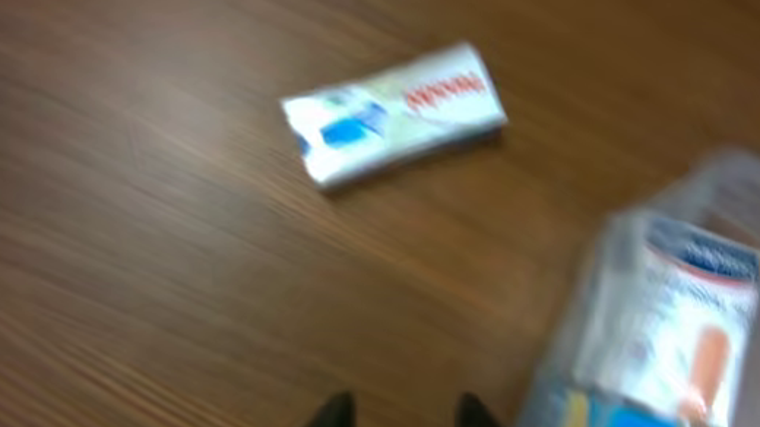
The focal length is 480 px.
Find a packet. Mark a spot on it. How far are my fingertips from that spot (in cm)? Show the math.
Where the fingertips would meet: pixel (403, 416), depth ≈ 9.5 cm
Packet: pixel (367, 123), depth ≈ 27.3 cm
Forward = object depth - fingertip depth = 27.3 - 9.5 = 17.8 cm
Right of the fingertips ≈ -2.2 cm
Down from the fingertips ≈ -10.5 cm
Total distance = √(forward² + right² + down²) = √(17.8² + (-2.2)² + (-10.5)²) = 20.8 cm
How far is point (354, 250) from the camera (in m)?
0.295
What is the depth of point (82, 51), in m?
0.285
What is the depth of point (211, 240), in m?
0.284
